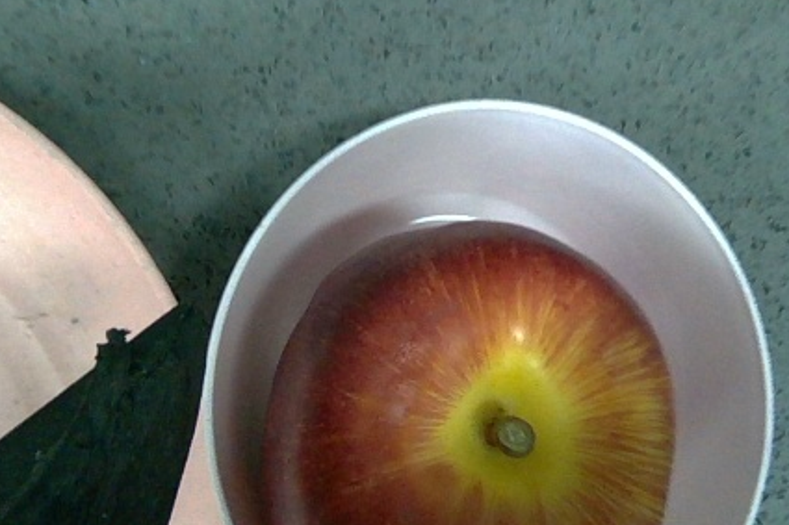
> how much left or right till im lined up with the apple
left by 0.5 cm
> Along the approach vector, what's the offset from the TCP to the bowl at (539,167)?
around 7.3 cm
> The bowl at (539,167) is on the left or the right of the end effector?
right
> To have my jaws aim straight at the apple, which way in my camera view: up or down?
down
